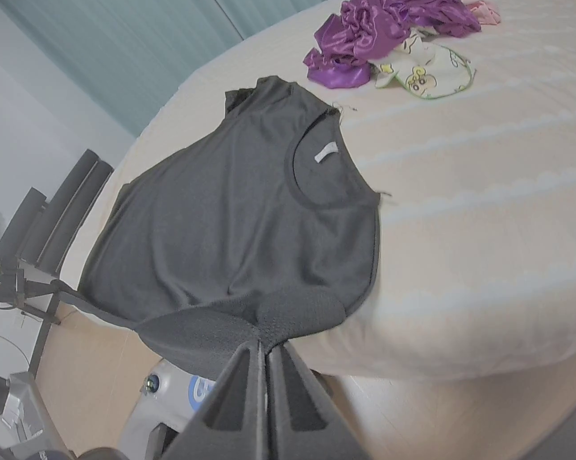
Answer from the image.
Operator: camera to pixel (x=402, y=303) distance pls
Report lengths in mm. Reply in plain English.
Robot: Estimated at 162 mm.
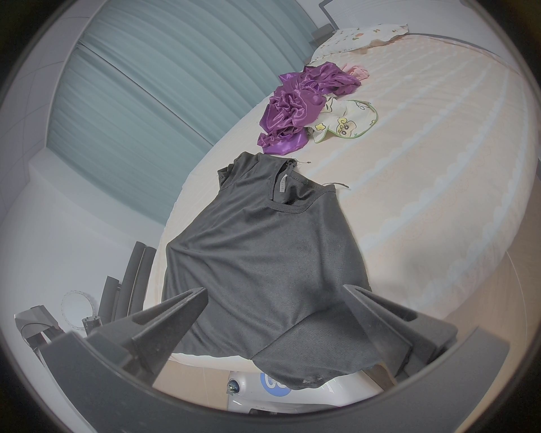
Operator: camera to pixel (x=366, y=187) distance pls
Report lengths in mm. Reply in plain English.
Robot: Estimated at 166 mm.
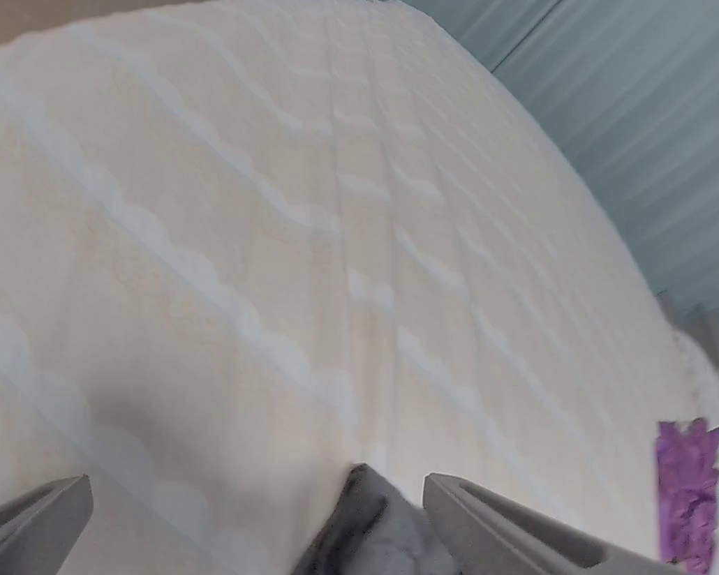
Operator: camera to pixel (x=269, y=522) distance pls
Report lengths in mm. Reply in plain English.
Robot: Estimated at 117 mm.
